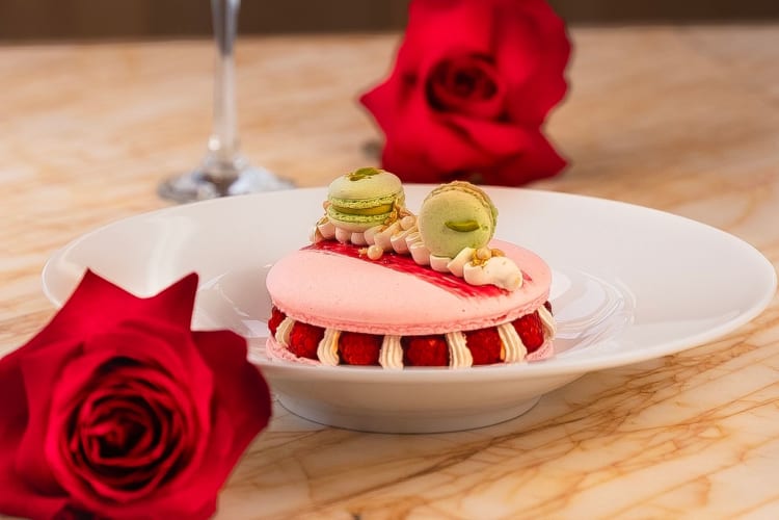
The small green macaron at (456, 218) width? Use centimetres.
Around 2.5cm
Along whichever side is longest, how long is the pink macaron dessert at (409, 283)? Use centimetres.
Around 9.3cm
The pink macaron shell at (397, 294): how long? Use centimetres.
Around 9.1cm
Depth reading at the pink macaron shell at (397, 294)? Use centimetres.
Around 68.1cm
How far does the small green macaron at (456, 218) lie from the point of view of this shot? Use centimetres.
Around 69.3cm
